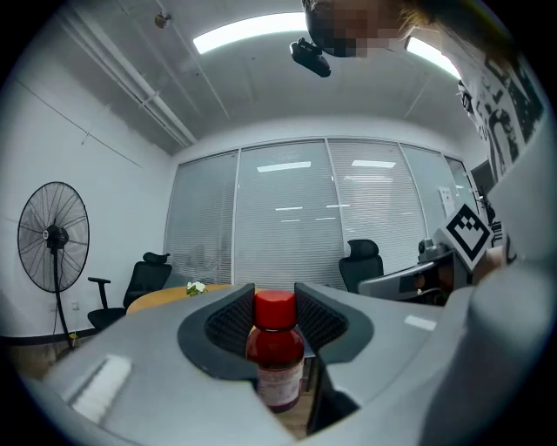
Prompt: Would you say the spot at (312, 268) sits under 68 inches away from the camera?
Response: Yes

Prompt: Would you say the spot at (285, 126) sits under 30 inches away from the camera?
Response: No

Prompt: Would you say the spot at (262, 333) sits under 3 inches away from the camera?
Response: No

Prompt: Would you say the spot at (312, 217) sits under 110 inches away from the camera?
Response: Yes

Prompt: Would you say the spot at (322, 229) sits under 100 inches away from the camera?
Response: Yes

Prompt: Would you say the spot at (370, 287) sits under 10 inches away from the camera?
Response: Yes

